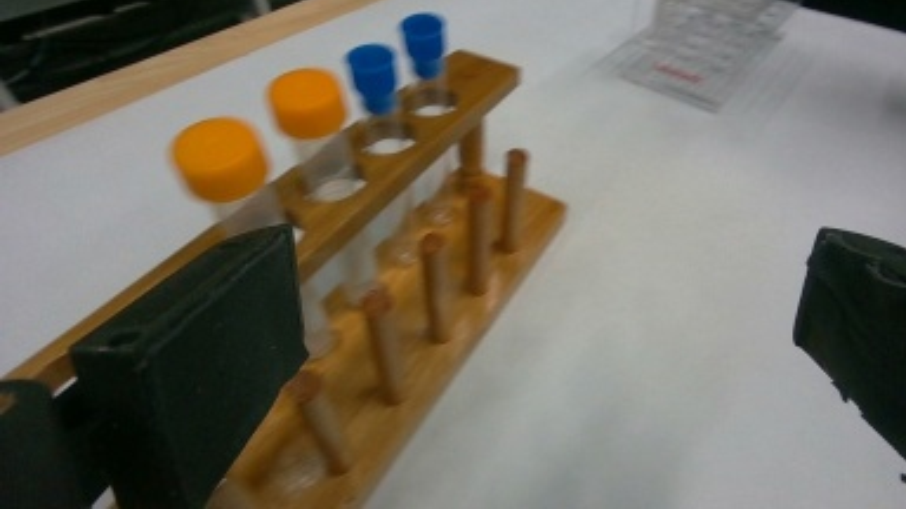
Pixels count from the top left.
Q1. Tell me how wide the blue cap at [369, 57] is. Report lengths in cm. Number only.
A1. 1.3

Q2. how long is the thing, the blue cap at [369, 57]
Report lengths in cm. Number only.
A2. 2.2

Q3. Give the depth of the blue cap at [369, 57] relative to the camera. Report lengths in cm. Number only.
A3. 16.5

